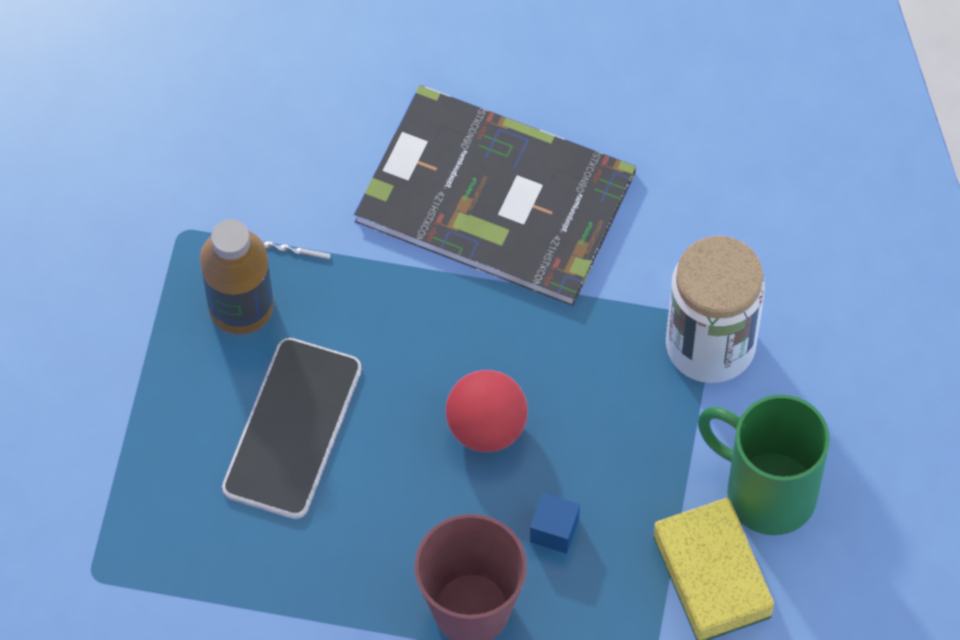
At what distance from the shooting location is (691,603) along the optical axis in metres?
2.691

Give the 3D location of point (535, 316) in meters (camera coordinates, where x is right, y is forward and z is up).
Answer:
(0.046, 2.837, 0.003)

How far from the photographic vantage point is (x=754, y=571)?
8.868 feet

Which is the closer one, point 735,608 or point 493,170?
point 735,608

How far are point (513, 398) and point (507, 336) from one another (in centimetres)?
10.2

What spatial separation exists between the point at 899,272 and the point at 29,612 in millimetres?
776

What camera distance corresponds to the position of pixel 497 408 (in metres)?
2.731

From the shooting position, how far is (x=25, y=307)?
2844mm

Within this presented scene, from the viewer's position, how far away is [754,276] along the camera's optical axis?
106.41 inches

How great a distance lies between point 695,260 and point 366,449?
0.316 m

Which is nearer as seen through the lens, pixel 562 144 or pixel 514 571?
pixel 514 571

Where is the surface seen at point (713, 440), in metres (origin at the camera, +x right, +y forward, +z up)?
(0.189, 2.745, -0.097)

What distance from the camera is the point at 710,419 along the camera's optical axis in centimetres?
270.7

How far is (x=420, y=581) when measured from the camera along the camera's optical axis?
2.634 meters

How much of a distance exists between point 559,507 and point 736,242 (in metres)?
0.256

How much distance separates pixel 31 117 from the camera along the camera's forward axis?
9.591ft
